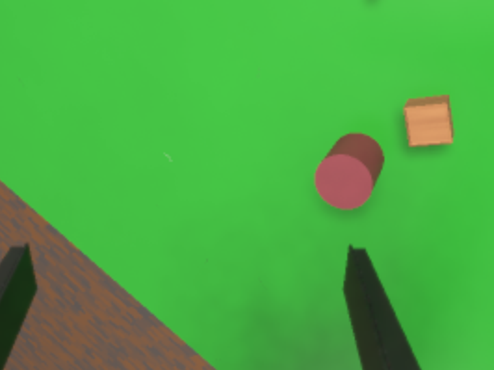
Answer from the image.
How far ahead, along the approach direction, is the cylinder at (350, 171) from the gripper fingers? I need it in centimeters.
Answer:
12.7 cm along the approach axis.
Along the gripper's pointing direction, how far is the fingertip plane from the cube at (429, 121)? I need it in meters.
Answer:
0.133 m in the pointing direction.
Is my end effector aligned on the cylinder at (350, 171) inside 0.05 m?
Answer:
no
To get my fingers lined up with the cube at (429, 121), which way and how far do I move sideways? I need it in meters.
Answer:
Close to 0.110 m right.
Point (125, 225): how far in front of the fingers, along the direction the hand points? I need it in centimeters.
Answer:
Estimated 21.2 cm.
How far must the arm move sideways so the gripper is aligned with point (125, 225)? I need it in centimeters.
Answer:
My estimate is 6.8 cm left.
